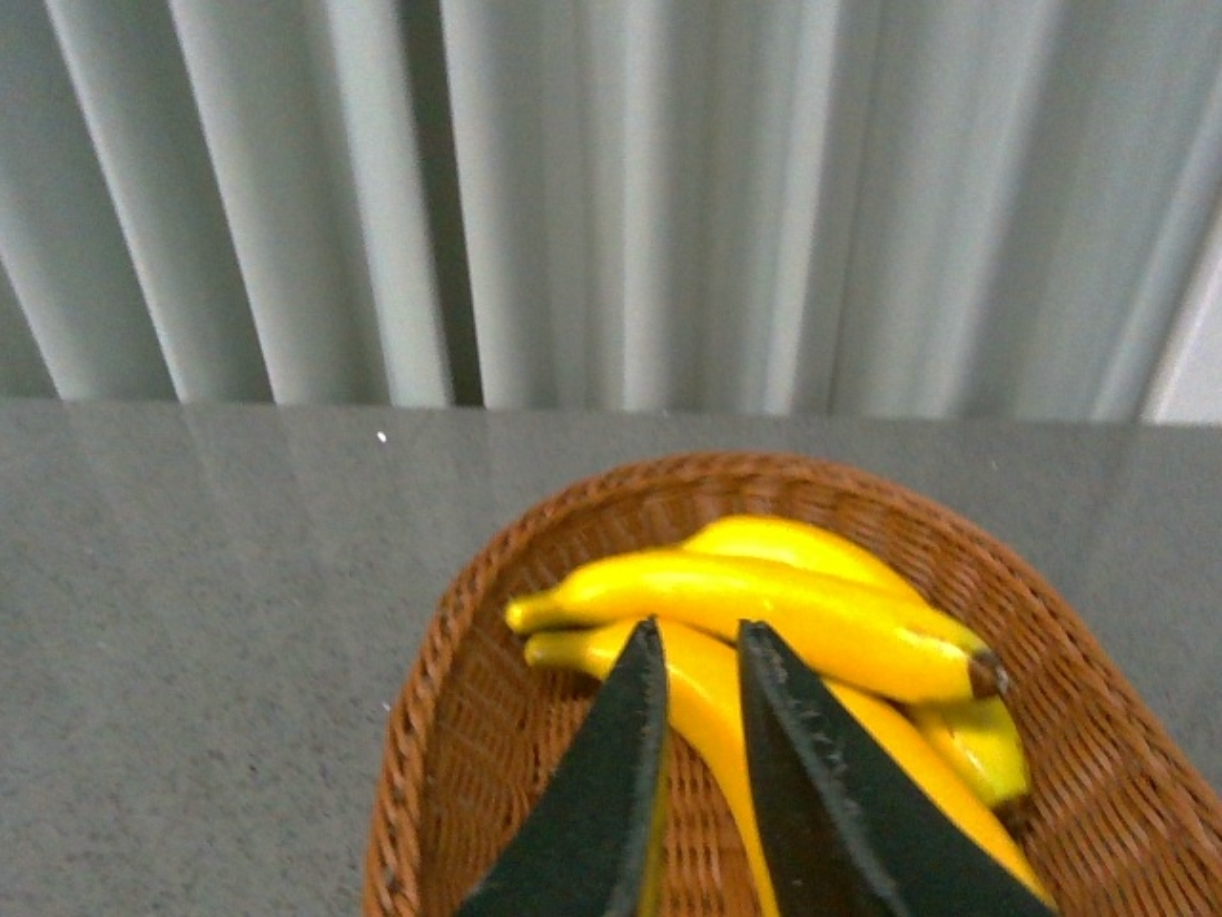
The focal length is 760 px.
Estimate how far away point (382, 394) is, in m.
0.66
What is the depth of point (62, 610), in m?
0.40
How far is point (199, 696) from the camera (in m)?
0.35
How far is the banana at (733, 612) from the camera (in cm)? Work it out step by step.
Actual size ~ 17.8 cm
Edges: (561, 582), (997, 660)
Size in pixels = sqrt((997 - 561)**2 + (660 - 582)**2) = 443 px
Distance from the camera = focal length * actual size / size in pixels = 760 * 17.8 / 443 = 30.5 cm
